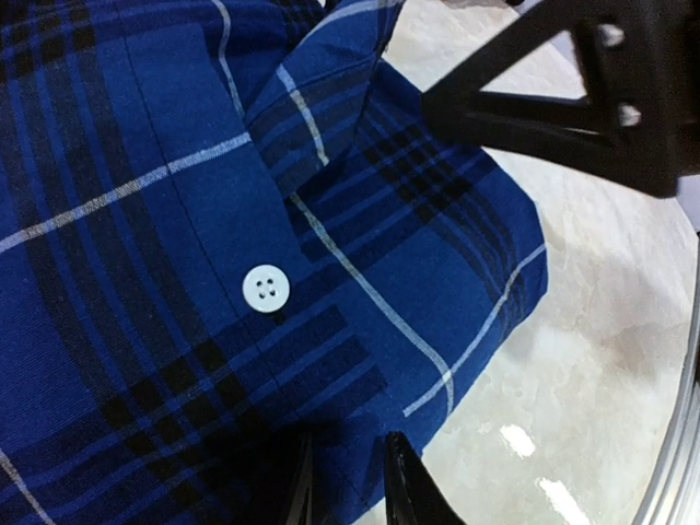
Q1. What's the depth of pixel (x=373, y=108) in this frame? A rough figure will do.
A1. 15 centimetres

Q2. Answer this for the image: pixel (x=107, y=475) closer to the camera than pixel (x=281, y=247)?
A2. yes

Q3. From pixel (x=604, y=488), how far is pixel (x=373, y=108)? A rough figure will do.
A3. 25 centimetres

